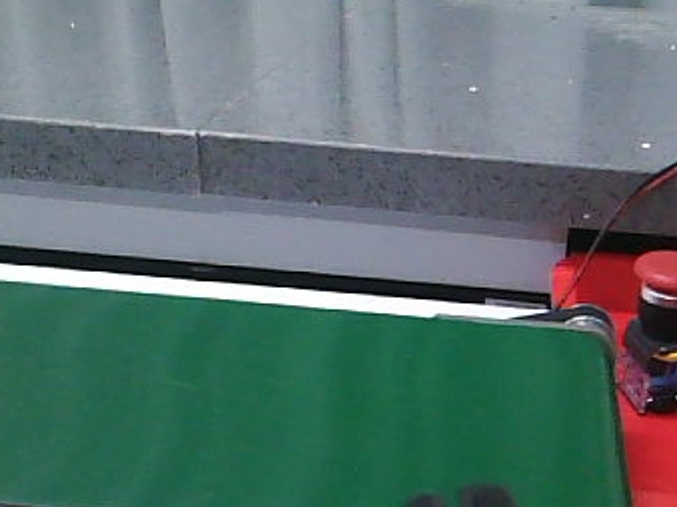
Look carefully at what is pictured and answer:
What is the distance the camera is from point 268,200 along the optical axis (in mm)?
604

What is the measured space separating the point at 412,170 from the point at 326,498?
29.1 centimetres

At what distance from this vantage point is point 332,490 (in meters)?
0.32

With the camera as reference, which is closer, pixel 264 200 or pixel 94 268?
pixel 264 200

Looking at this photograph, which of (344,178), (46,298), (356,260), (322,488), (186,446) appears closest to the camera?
(322,488)

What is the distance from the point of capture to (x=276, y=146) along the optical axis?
0.58 m

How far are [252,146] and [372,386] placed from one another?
245mm

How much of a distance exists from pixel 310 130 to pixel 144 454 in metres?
0.30

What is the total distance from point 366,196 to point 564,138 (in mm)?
130

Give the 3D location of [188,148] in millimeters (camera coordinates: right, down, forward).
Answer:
(-86, -61, 591)

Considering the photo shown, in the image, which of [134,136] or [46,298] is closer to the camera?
[46,298]

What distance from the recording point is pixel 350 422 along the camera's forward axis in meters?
0.35

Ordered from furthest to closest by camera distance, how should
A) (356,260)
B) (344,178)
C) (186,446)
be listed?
(356,260)
(344,178)
(186,446)

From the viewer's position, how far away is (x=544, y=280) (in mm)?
600

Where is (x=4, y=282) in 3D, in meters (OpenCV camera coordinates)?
(-0.145, 0.013, 0.454)

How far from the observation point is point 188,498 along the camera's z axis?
31.3 centimetres

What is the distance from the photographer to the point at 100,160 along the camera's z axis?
60.6cm

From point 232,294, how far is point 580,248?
0.21 meters

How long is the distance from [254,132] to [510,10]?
0.53 meters

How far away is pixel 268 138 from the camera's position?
0.58 meters

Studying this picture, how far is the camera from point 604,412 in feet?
1.17

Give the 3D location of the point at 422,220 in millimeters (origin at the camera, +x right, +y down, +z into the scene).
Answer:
(51, -20, 593)

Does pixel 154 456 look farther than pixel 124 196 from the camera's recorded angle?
No
